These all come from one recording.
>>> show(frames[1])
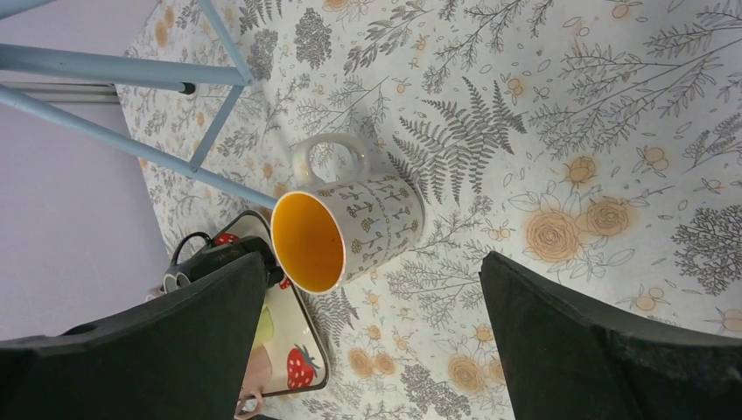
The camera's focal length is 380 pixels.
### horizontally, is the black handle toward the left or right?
Left.

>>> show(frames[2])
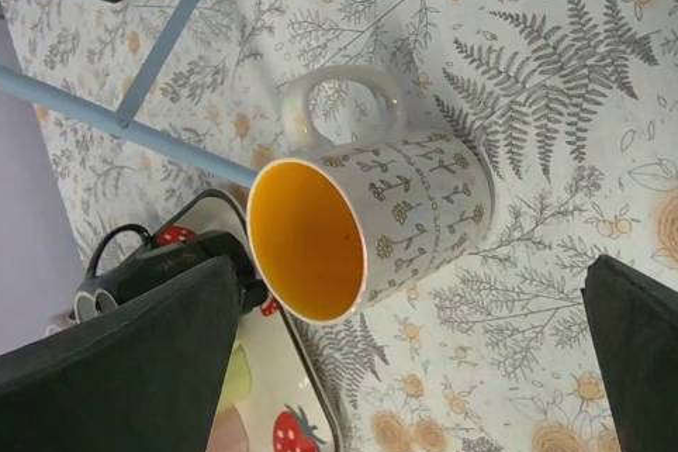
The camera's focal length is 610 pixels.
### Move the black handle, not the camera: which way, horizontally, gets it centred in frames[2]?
Right.

